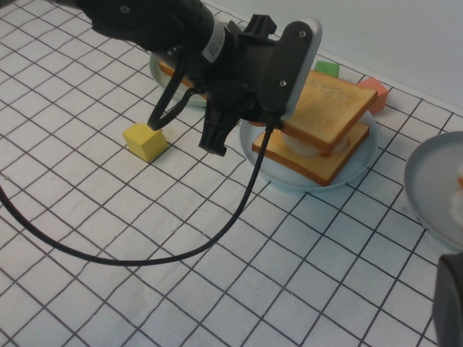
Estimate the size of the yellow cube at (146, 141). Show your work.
True size ≈ 5.1 cm
Edge pixels: (133, 124), (158, 156)
Size in pixels = √((158 - 133)² + (156 - 124)²) = 41 px
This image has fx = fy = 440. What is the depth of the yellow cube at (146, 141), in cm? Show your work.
Depth = focal length × true size / size in pixels = 440 × 5.1 / 41 = 54.7 cm
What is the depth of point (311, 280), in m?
0.483
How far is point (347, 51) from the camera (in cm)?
71.3
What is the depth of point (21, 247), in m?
0.501
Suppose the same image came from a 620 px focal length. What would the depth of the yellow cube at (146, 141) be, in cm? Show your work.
Depth = focal length × true size / size in pixels = 620 × 5.1 / 41 = 77.1 cm
